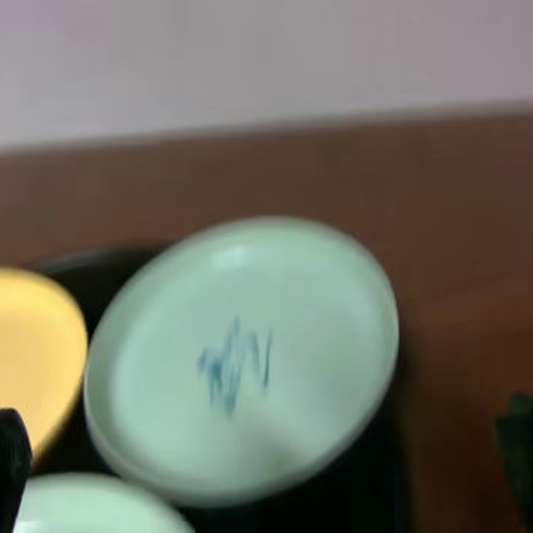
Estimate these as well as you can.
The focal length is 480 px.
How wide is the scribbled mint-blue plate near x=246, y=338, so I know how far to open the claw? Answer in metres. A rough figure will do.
0.18 metres.
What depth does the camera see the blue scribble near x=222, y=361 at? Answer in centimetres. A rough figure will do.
28 centimetres.
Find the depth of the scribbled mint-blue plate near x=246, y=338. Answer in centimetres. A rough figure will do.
29 centimetres.
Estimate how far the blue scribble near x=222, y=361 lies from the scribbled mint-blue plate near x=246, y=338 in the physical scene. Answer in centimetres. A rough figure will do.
2 centimetres.
